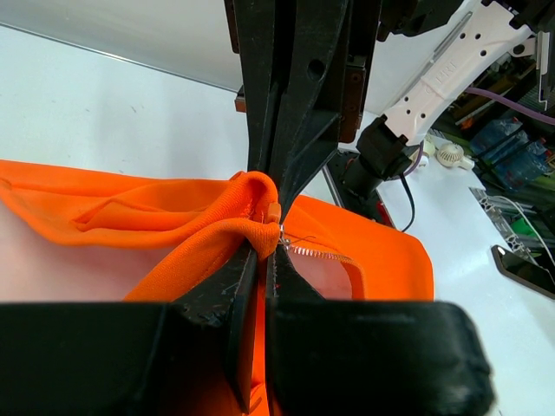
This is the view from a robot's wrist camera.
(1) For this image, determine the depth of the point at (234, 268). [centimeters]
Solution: 10.8 cm
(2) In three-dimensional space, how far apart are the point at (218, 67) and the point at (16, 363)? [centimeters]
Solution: 74.5 cm
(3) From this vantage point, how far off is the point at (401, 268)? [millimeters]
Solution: 438 mm
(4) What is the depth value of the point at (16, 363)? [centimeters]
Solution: 3.1 cm
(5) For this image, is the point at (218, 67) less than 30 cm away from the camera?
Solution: nope
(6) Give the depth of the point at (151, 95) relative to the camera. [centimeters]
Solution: 55.2 cm
